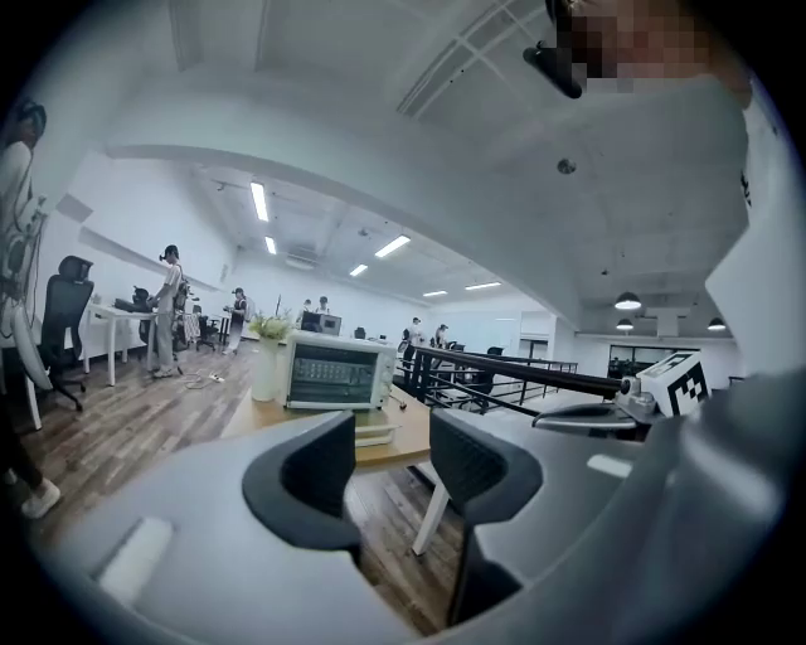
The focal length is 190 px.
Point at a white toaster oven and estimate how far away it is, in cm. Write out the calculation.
Location: (334, 372)
Edge pixels: (286, 369), (392, 377)
Apparent size = sqrt((392 - 286)^2 + (377 - 369)^2) = 106 px
Real size: about 36.9 cm
Distance = focal length * real size / apparent size = 190 * 36.9 / 106 = 66.1 cm
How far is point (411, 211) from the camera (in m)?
1.443
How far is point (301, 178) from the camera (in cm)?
107.8
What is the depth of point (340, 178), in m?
1.132
